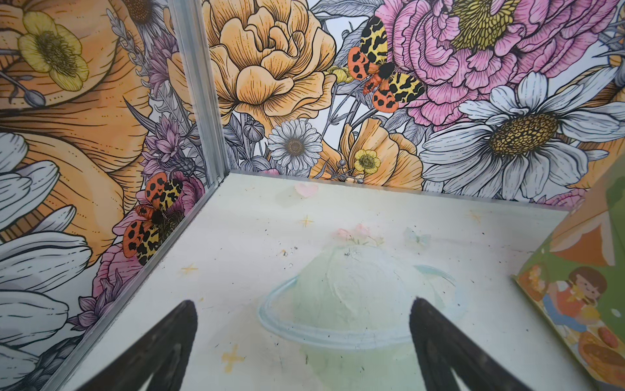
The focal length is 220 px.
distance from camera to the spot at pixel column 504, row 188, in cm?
Around 48.5 cm.

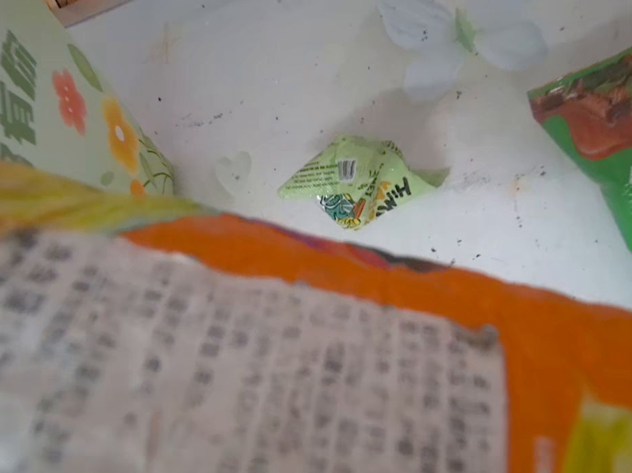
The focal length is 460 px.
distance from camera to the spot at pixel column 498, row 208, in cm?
Around 28.1 cm.

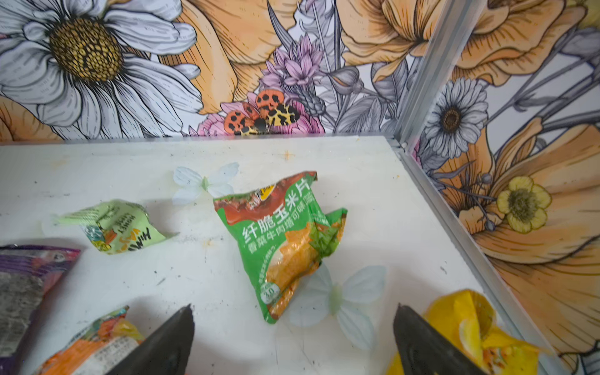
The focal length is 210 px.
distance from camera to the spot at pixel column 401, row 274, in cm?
Around 23.9 cm.

